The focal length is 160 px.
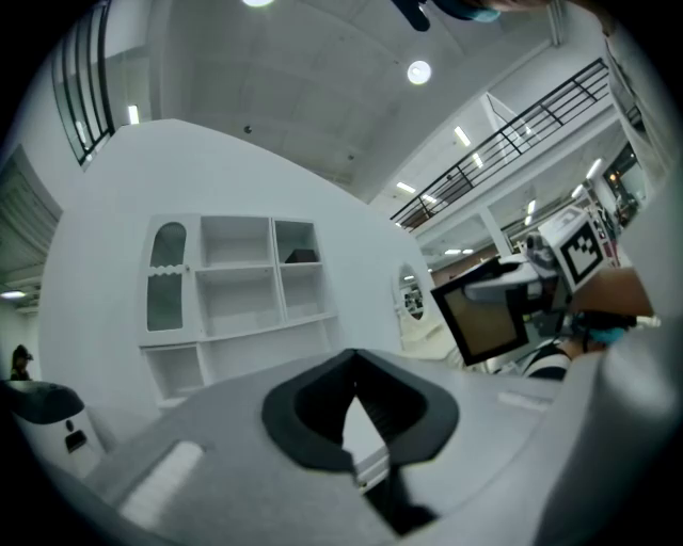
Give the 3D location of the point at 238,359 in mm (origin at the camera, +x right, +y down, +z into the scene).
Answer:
(-621, 511, 749)

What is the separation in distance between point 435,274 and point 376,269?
6436 mm

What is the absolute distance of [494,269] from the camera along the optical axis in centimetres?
17.9

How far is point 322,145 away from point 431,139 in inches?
115.76

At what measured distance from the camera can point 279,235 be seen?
1076mm

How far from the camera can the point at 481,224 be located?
384.6cm

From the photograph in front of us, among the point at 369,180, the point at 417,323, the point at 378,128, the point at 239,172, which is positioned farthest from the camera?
the point at 369,180

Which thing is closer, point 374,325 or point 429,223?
point 374,325

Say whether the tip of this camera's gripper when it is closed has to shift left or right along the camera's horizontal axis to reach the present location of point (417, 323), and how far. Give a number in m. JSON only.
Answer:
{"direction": "right", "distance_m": 0.716}

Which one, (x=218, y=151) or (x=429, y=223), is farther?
(x=429, y=223)

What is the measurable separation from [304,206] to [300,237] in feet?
1.38

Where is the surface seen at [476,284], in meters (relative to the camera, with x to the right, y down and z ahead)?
(0.181, 0.019, 0.191)

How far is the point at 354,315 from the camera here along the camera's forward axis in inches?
49.55

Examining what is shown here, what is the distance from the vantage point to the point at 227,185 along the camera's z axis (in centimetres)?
107.2

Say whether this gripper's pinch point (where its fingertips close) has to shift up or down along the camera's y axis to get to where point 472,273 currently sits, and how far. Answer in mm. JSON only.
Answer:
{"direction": "up", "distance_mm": 49}

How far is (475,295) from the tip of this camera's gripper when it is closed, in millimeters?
183

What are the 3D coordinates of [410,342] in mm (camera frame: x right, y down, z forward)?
(581, 670, 1364)

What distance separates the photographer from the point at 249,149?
1321 millimetres

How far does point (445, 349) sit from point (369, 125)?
5.24 m

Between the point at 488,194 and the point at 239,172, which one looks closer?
the point at 239,172

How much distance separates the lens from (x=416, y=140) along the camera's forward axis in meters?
3.26

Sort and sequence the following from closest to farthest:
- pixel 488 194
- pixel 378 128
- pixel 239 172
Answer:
pixel 239 172 < pixel 488 194 < pixel 378 128

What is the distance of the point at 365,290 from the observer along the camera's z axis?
1.41 metres

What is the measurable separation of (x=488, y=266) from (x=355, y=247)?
1391 millimetres

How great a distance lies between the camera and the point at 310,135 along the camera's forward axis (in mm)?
3546

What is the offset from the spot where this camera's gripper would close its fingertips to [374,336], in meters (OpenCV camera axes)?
(0.213, 0.495, 1.165)

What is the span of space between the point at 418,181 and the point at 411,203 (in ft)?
5.04
